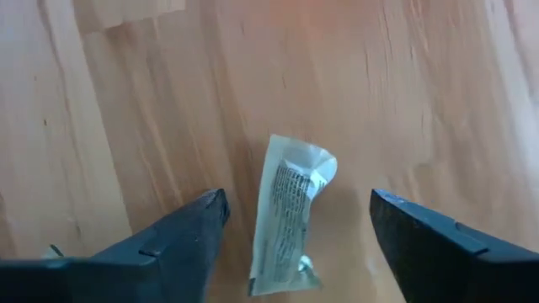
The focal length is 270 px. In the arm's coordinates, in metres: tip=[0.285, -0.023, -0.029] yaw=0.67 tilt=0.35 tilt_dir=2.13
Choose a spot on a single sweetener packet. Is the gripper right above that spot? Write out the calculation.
Single sweetener packet: pixel (288, 214)
Going straight down, the gripper lands at: (301, 199)
Error right in the picture ~ -0.007 m
Error up in the picture ~ -0.002 m
Picture right, in the arm's axes = (cos(yaw), sin(yaw)) = (cos(0.67), sin(0.67)) = (0.784, 0.621)
Picture up, in the arm's axes = (-sin(yaw), cos(yaw)) = (-0.621, 0.784)
Move = error right * picture right + error up * picture up = -0.007 * (0.784, 0.621) + (-0.002) * (-0.621, 0.784) = (-0.004, -0.006) m
New position = tip + move = (0.285, -0.023) + (-0.004, -0.006) = (0.281, -0.029) m
Distance to move = sqrt((-0.004)**2 + (-0.006)**2) = 0.007 m
Lined up (within 0.02 m)? 0.007 < 0.02, so yes
